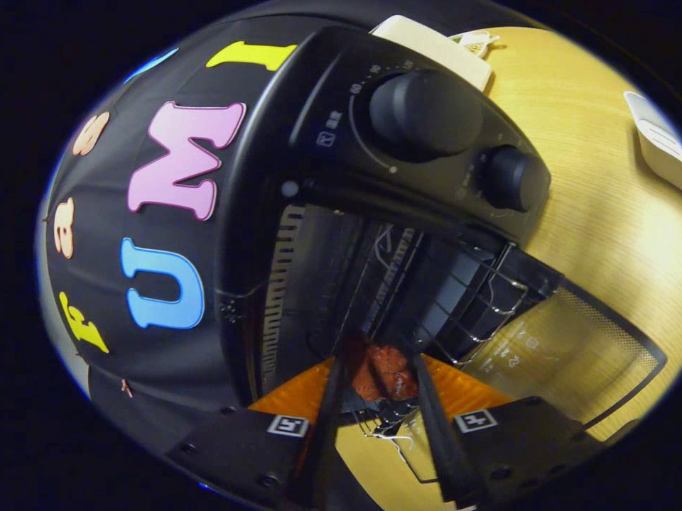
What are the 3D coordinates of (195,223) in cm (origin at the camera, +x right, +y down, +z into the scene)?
(-40.4, -10.4, 54.2)

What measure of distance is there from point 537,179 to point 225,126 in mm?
661

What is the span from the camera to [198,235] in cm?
55.7

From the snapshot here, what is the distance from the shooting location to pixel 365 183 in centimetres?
6.9

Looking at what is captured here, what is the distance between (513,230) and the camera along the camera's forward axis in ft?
0.354

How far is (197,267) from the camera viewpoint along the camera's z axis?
584mm

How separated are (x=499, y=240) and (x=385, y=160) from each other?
9.7cm

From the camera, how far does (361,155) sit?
0.063m

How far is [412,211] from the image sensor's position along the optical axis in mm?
82

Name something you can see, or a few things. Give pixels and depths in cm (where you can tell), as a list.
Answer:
- toaster oven [339, 213]
- wire rack [473, 298]
- glass door [573, 355]
- food [385, 372]: 14.1 cm

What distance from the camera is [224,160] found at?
505 mm

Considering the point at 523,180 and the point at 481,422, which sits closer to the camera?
the point at 481,422

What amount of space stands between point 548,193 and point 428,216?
0.129 meters

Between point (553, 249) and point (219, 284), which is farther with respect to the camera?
point (553, 249)

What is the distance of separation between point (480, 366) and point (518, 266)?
11.1 cm

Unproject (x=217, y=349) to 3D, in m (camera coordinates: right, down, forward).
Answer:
(-0.448, 0.365, 0.672)

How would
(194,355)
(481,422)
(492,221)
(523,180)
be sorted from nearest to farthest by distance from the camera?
(481,422) → (523,180) → (492,221) → (194,355)

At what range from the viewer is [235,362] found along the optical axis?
0.286 ft
